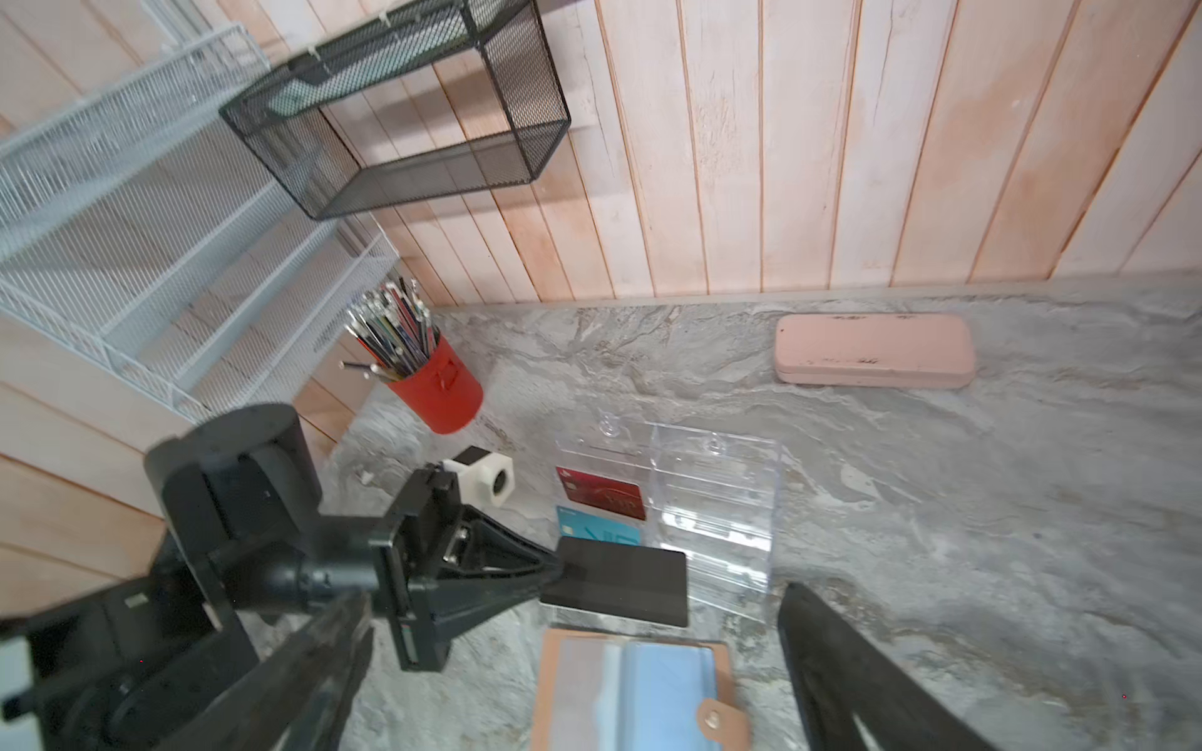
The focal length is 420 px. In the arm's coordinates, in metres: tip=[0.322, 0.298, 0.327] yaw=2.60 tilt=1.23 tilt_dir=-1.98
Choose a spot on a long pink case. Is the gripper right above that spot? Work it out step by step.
Long pink case: at (876, 351)
Going straight down, the gripper lands at: (724, 728)
Gap right in the picture: about 0.207 m
Gap up in the picture: about 0.271 m
Picture right, in the arm's axes = (cos(yaw), sin(yaw)) = (cos(2.60), sin(2.60)) = (-0.857, 0.516)
Picture up, in the arm's axes = (-sin(yaw), cos(yaw)) = (-0.516, -0.857)
Move = gap right * picture right + gap up * picture up = 0.207 * (-0.857, 0.516) + 0.271 * (-0.516, -0.857) = (-0.317, -0.125) m
Target = tip + move = (0.322, 0.298) + (-0.317, -0.125) = (0.005, 0.173) m
Distance to move = sqrt((-0.317)^2 + (-0.125)^2) = 0.341 m
Lined up (within 0.02 m)? 0.341 >= 0.02, so no
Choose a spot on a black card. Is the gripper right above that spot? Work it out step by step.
Black card: at (611, 584)
Going straight down, the gripper lands at: (724, 728)
Gap right in the picture: about -0.039 m
Gap up in the picture: about 0.055 m
Picture right, in the arm's axes = (cos(yaw), sin(yaw)) = (cos(2.60), sin(2.60)) = (-0.857, 0.516)
Picture up, in the arm's axes = (-sin(yaw), cos(yaw)) = (-0.516, -0.857)
Move = gap right * picture right + gap up * picture up = -0.039 * (-0.857, 0.516) + 0.055 * (-0.516, -0.857) = (0.005, -0.067) m
Target = tip + move = (0.322, 0.298) + (0.005, -0.067) = (0.327, 0.231) m
Distance to move = sqrt(0.005^2 + (-0.067)^2) = 0.067 m
Lined up (within 0.02 m)? 0.067 >= 0.02, so no
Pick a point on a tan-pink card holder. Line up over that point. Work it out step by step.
Tan-pink card holder: at (634, 695)
Going straight down, the gripper lands at: (724, 728)
Gap right in the picture: about -0.069 m
Gap up in the picture: about 0.022 m
Picture right, in the arm's axes = (cos(yaw), sin(yaw)) = (cos(2.60), sin(2.60)) = (-0.857, 0.516)
Picture up, in the arm's axes = (-sin(yaw), cos(yaw)) = (-0.516, -0.857)
Move = gap right * picture right + gap up * picture up = -0.069 * (-0.857, 0.516) + 0.022 * (-0.516, -0.857) = (0.048, -0.054) m
Target = tip + move = (0.322, 0.298) + (0.048, -0.054) = (0.370, 0.244) m
Distance to move = sqrt(0.048^2 + (-0.054)^2) = 0.072 m
Lined up already (within 0.02 m)? 0.072 >= 0.02, so no
